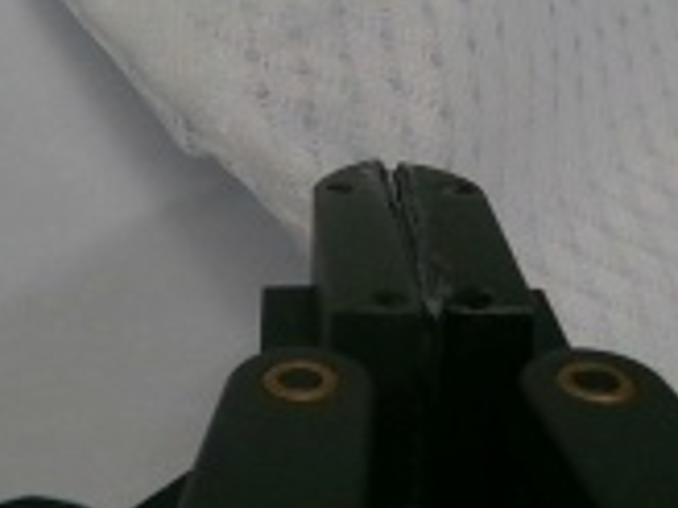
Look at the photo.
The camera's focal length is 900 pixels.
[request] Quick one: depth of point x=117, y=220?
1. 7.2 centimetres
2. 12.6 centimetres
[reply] 2
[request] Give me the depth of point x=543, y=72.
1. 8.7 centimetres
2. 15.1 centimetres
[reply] 2
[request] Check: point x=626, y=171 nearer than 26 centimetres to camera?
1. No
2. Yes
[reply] 2
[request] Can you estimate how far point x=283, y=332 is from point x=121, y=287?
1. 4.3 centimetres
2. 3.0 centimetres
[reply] 1
